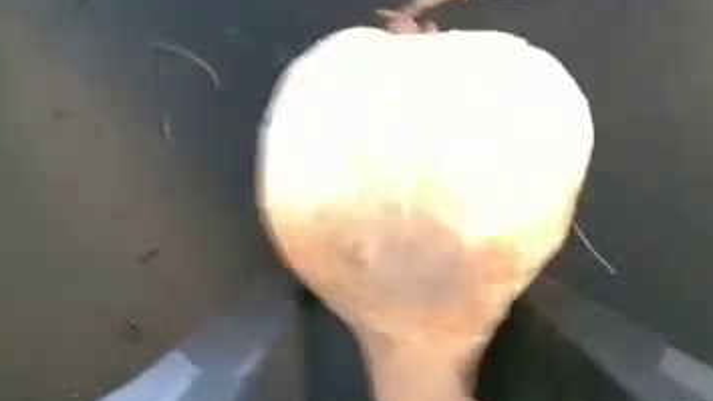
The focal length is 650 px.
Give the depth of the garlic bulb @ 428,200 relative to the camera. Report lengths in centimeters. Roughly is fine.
~8 centimeters
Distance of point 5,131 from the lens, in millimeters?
~108 millimeters
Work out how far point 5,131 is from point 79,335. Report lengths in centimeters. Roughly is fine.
~4 centimeters
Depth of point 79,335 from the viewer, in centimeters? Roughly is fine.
~10 centimeters
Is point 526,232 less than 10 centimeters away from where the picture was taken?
yes
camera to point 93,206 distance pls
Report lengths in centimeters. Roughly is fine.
~11 centimeters
